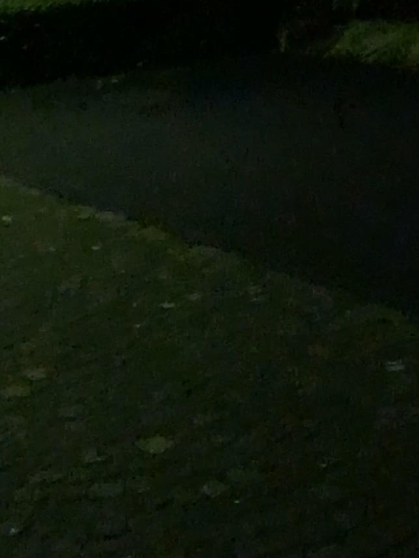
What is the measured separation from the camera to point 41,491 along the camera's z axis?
9.38ft

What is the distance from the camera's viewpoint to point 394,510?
2841 millimetres

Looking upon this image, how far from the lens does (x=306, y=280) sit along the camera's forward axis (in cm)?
460

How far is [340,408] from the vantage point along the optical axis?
3433 mm

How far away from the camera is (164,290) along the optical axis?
442cm

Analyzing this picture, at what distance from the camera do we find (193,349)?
3.85m

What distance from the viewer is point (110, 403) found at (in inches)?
134

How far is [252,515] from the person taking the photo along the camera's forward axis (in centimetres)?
278

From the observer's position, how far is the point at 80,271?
461 centimetres
